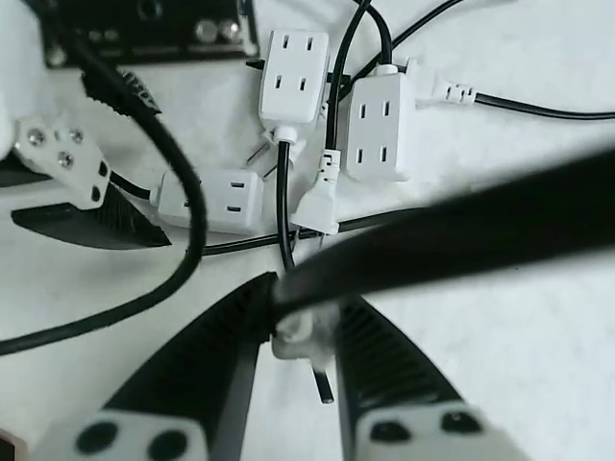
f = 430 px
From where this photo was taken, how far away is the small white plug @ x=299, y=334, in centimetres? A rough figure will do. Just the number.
12

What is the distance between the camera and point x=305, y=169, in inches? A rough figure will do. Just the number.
9

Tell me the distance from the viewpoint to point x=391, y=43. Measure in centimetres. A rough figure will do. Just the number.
23

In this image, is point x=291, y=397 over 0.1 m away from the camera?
yep

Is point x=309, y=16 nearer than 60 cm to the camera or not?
yep

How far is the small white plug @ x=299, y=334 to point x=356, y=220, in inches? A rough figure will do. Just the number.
4

